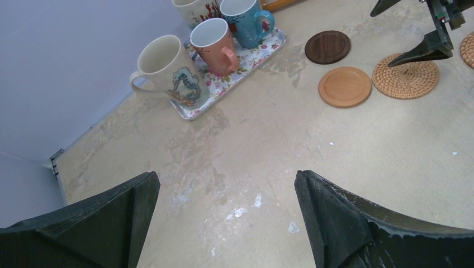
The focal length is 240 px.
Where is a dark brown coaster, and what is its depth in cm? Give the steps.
Location: (328, 46)
Opposite edges: (305, 47), (350, 47)
Apparent size = 350 − 305 = 45 px
Real size ≈ 8.8 cm
Distance from the camera = focal length × real size / apparent size = 240 × 8.8 / 45 = 46.9 cm
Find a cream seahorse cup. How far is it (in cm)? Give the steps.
Location: (183, 90)
Opposite edges: (145, 47), (180, 104)
Apparent size = √((180 − 145)² + (104 − 47)²) = 67 px
Real size ≈ 12.7 cm
Distance from the camera = focal length × real size / apparent size = 240 × 12.7 / 67 = 45.5 cm
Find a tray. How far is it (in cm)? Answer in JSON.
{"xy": [252, 57], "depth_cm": 55.1}
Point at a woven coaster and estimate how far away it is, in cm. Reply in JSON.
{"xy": [405, 81], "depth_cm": 40.5}
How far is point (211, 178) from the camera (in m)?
0.45
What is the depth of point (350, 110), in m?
0.42
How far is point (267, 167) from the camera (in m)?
0.42
